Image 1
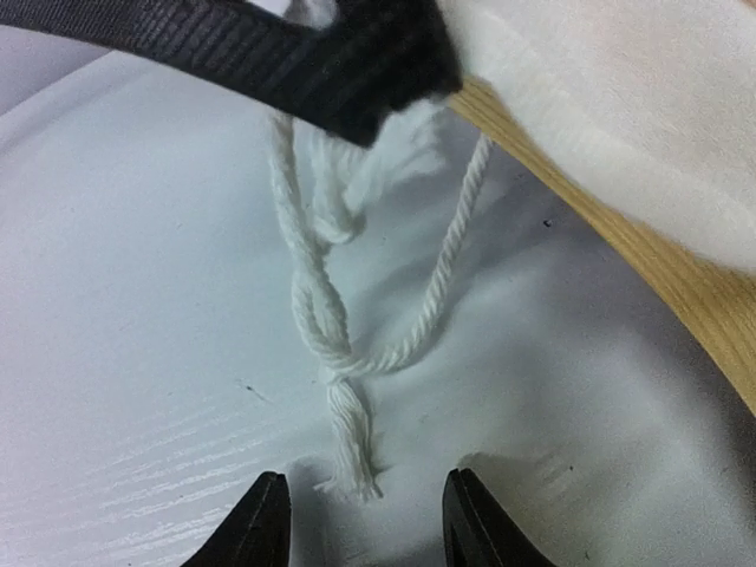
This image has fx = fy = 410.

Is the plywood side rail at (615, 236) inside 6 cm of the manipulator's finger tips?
No.

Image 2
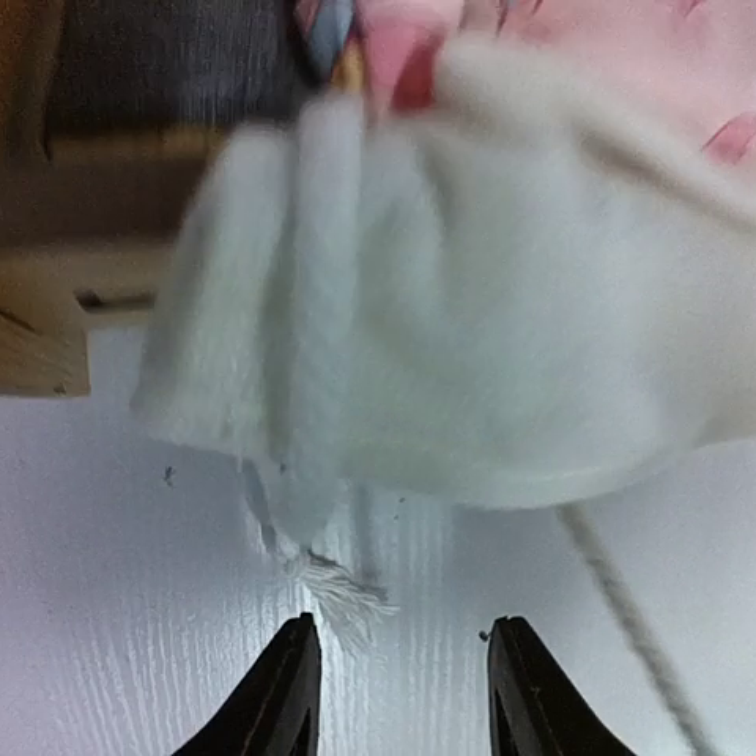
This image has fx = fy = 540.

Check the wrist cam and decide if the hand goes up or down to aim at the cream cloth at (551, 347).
Go up to aim at the cream cloth at (551, 347).

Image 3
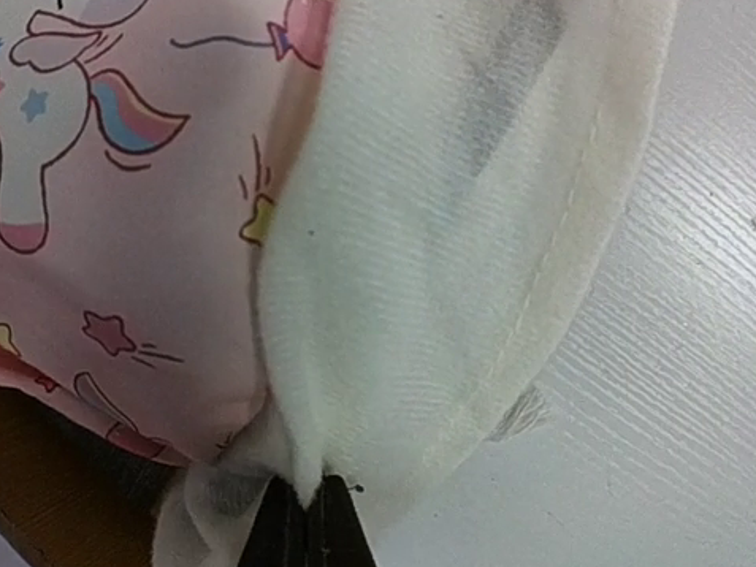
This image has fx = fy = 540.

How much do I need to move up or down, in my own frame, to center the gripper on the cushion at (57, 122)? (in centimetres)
Target offset 6.1 cm up.

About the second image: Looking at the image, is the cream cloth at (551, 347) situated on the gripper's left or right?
Right for the cream cloth at (551, 347).

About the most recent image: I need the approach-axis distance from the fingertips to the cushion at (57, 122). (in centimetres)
That'd be 4.8 cm.

